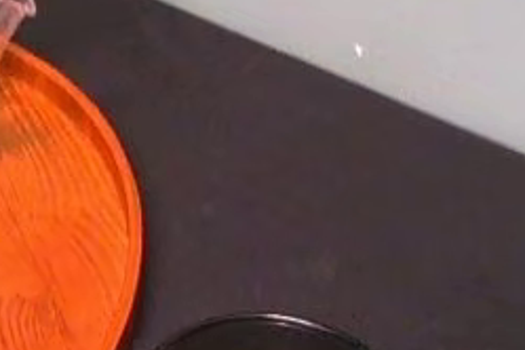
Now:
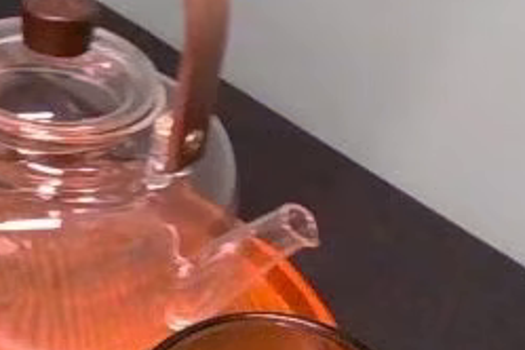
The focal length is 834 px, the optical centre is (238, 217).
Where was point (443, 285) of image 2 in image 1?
[233, 89]
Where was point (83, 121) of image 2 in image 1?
out of view
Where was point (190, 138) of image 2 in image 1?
out of view
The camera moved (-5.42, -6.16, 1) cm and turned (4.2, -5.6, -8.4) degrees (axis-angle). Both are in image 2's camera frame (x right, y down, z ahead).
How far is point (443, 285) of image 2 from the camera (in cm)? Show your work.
Match in image 1: (233, 89)
Lens distortion: small
With the camera's turn undone = (233, 89) rotated by (-4.2, 5.6, 8.4) degrees = (328, 157)
Disparity in y = 157 - 285 = -128 px
Pixels from centre = 157 - 217 = -60 px
Depth = (focal length * move down - pixels from centre * move ahead) / disparity = (834 * (-6.16) - (-60) * 1) / (-128) = (-5137.44 - (-60)) / (-128) = -5077.44 / (-128) = 39.7 cm
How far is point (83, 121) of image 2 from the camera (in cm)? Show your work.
Match in image 1: out of view, so can't triangulate
Depth: about 27.9 cm
